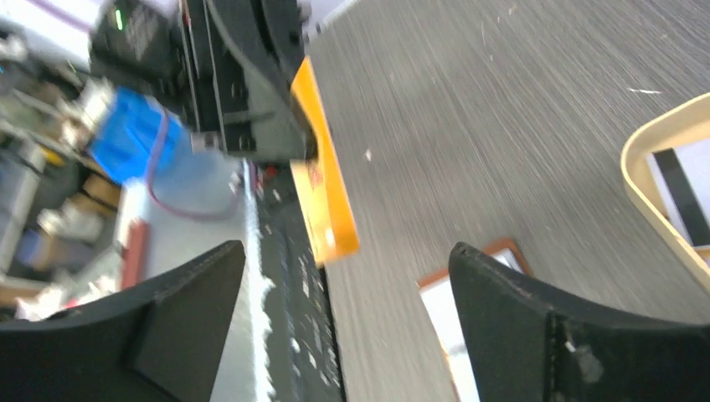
Q: Tell me whether the tray at column 676, row 129 has to head closer to the camera or farther from the camera to reach the thin orange plastic credit card.
A: closer
Q: Taking the thin orange plastic credit card as the fixed target, in which direction, right or left, must the tray at column 676, row 129 travel within the frame?
A: left
Q: From what you can see on screen, is the thin orange plastic credit card up or down from the tray at column 676, row 129?
A: down
